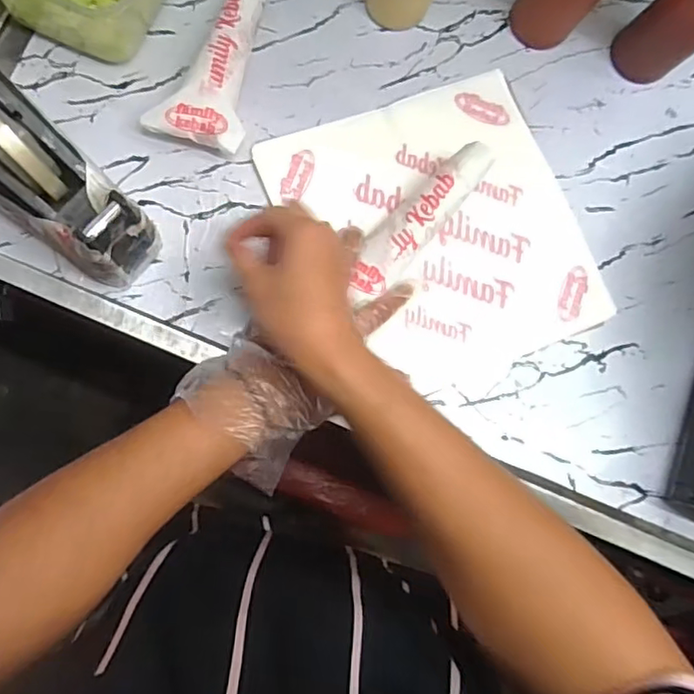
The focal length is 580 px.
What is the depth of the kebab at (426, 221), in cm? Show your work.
Edges: (479, 142), (351, 299)
Physical size ≈ 17.6 cm
Apparent size = √((479 - 351)² + (299 - 142)²) = 203 px
Distance from the camera = focal length · physical size / apparent size = 580 · 17.6 / 203 = 50.3 cm
